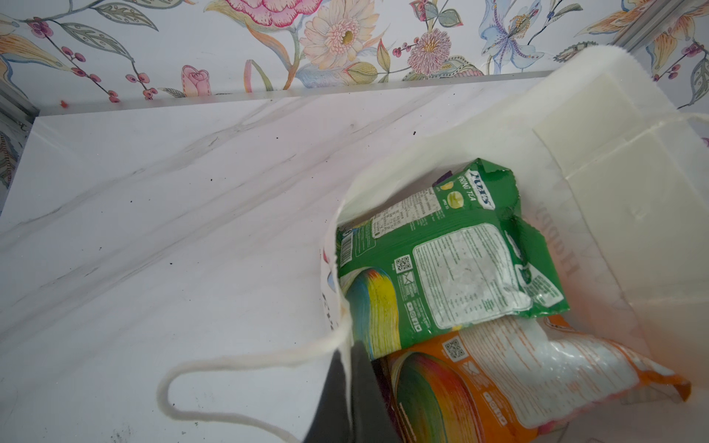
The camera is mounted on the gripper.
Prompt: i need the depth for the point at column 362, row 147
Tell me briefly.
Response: Looks like 437 mm.

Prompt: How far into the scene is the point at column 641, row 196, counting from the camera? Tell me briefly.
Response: Around 136 mm.

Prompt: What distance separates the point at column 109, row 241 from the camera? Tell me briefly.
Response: Roughly 333 mm.

